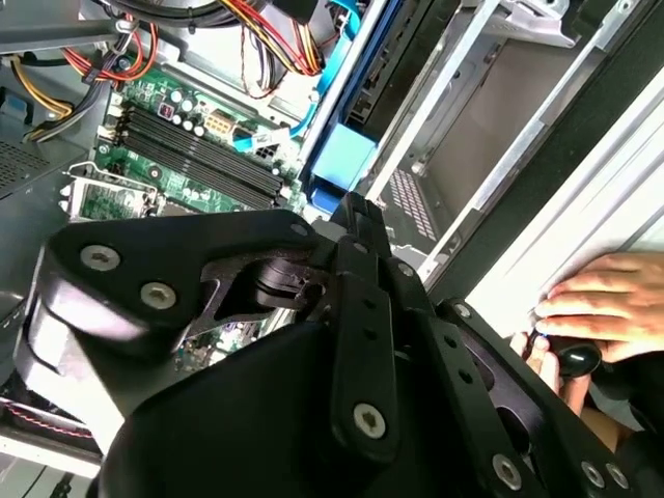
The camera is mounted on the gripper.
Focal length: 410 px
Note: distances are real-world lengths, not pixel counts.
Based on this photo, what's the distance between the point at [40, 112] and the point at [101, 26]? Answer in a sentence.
The point at [40, 112] and the point at [101, 26] sit about 120 millimeters from each other.
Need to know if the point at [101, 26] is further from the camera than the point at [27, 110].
no
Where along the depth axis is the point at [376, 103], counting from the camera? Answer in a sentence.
The camera sees the point at [376, 103] at a depth of 180 millimeters.
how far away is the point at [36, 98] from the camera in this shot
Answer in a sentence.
The point at [36, 98] is at a depth of 268 millimeters.
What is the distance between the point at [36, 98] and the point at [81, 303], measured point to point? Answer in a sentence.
The point at [81, 303] lies at a distance from the point at [36, 98] of about 275 millimeters.
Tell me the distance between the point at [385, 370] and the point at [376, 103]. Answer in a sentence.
The vector from the point at [385, 370] to the point at [376, 103] has a length of 136 millimeters.
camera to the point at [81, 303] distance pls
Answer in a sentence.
The depth of the point at [81, 303] is 66 millimeters.
